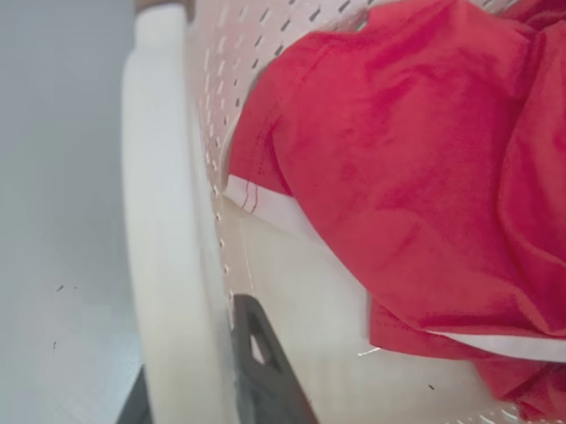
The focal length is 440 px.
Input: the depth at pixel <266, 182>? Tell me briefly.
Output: Somewhere near 186 mm.
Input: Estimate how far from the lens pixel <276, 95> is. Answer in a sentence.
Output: That's 182 mm.
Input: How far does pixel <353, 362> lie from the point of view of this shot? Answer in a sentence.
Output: It's 201 mm away.
